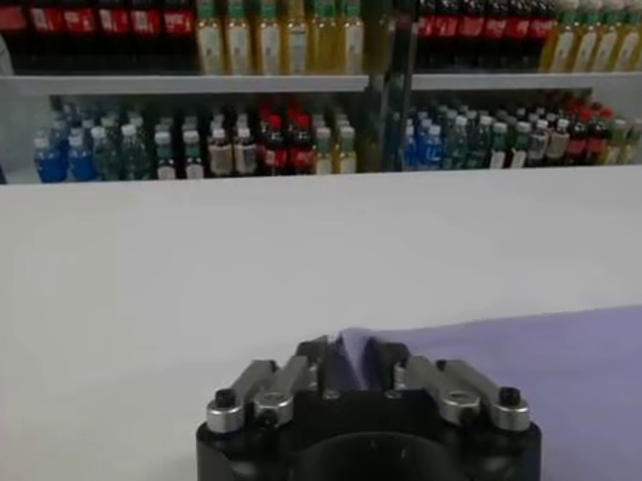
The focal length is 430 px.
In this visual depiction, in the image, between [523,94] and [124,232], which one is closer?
[124,232]

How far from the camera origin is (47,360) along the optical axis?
227 millimetres

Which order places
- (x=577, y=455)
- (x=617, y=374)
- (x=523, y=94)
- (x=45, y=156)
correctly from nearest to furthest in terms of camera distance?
(x=577, y=455), (x=617, y=374), (x=45, y=156), (x=523, y=94)

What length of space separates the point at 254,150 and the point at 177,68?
27.5 cm

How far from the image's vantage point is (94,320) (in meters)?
0.253

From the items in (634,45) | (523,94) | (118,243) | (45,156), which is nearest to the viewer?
(118,243)

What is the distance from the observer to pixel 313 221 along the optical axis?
35.6 centimetres

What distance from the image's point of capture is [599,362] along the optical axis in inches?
9.40

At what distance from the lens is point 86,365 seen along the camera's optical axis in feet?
0.741

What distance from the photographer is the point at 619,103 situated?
1534 mm

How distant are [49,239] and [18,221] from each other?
4.1 centimetres

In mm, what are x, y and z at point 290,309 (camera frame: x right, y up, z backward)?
(-19, -43, -269)

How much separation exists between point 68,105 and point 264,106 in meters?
0.562

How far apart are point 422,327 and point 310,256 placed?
0.321 feet

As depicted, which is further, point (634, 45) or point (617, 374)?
point (634, 45)

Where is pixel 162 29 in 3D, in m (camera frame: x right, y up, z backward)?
(-0.373, 0.497, -1.024)

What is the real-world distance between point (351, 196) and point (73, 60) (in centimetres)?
96.4

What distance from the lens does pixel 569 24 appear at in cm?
119.2

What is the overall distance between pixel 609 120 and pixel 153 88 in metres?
1.388

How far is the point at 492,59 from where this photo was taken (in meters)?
1.220

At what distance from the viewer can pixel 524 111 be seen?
1.449 metres

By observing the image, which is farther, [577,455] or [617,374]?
[617,374]

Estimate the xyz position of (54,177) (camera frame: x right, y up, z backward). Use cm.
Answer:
(-69.2, 16.4, -112.4)
